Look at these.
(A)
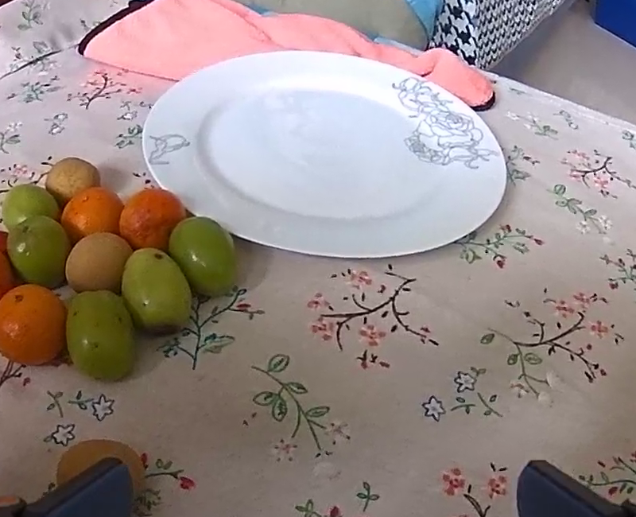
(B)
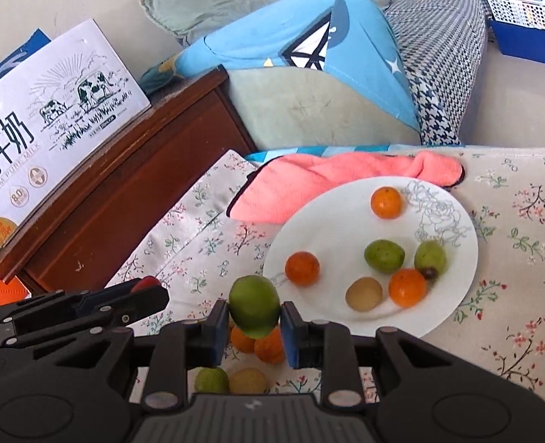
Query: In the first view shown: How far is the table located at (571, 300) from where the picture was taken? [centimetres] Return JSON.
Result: {"answer_cm": 28.0}
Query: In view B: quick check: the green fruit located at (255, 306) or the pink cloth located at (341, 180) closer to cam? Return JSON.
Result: {"answer": "green fruit"}
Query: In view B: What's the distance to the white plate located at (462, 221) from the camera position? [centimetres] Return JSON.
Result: {"answer_cm": 24.5}
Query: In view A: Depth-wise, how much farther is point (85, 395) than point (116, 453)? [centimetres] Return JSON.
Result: {"answer_cm": 3.4}
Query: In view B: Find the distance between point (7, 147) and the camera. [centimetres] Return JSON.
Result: {"answer_cm": 32.2}
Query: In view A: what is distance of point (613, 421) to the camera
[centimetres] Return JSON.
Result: {"answer_cm": 23.2}
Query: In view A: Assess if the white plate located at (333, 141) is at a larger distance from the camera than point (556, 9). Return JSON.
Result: {"answer": false}
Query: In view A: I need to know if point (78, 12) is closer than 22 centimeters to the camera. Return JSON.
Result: {"answer": false}
